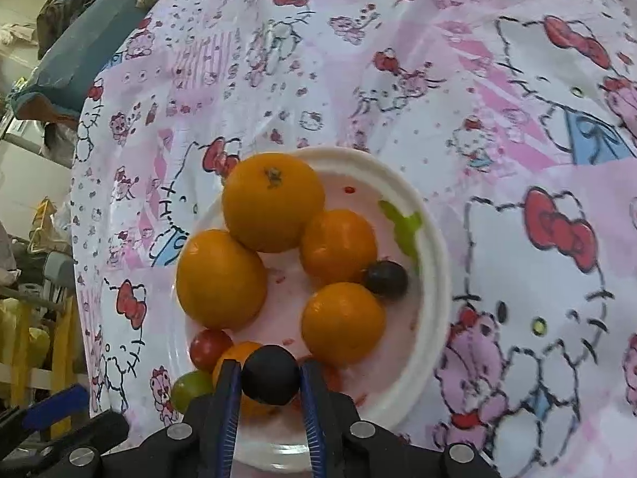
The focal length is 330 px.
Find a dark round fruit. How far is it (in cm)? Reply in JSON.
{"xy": [270, 372], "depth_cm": 11.6}
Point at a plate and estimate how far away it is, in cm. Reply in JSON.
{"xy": [385, 384], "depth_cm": 14.9}
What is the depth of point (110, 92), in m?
0.362
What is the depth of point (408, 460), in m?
0.069
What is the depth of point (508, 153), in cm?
12.8
